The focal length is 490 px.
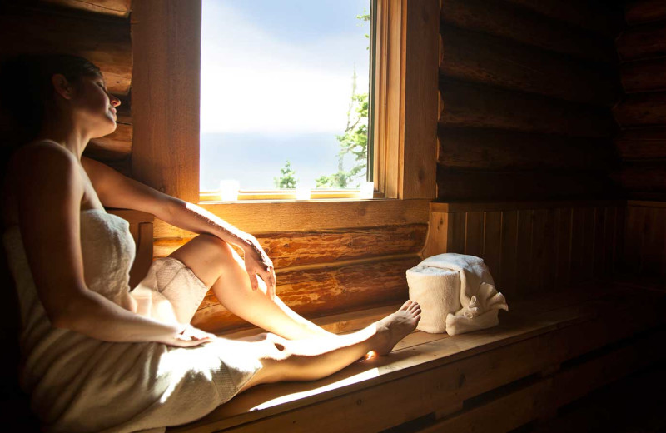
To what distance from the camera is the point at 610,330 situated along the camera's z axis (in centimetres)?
286

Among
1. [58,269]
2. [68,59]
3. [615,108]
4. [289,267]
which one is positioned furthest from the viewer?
[615,108]

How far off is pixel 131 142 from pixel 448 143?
1.68 m

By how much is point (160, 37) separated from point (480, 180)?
6.45 ft

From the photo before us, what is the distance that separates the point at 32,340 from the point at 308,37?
69.8 inches

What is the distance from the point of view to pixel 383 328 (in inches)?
77.3

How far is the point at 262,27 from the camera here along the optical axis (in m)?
2.24

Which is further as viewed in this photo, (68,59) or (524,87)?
(524,87)

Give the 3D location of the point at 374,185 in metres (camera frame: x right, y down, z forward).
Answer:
(0.22, -0.17, 2.64)

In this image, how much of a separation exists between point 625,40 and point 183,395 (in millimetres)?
3907

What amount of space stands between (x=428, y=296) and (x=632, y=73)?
2.71 m

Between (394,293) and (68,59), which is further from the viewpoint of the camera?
(394,293)

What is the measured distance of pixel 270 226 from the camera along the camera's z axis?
2158mm

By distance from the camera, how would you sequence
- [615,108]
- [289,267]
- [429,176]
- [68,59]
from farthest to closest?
[615,108]
[429,176]
[289,267]
[68,59]

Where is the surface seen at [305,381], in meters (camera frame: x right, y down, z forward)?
(-0.09, 0.57, 1.68)

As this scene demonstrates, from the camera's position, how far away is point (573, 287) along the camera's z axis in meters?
3.30

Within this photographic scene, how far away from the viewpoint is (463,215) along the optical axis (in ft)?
8.93

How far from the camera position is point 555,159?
10.9 feet

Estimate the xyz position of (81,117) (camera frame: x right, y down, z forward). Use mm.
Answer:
(-715, -280, 1390)

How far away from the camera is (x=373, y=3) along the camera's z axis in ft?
8.55

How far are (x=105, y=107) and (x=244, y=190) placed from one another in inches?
34.6

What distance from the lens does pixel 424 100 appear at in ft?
8.53

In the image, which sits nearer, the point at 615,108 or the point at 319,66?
the point at 319,66
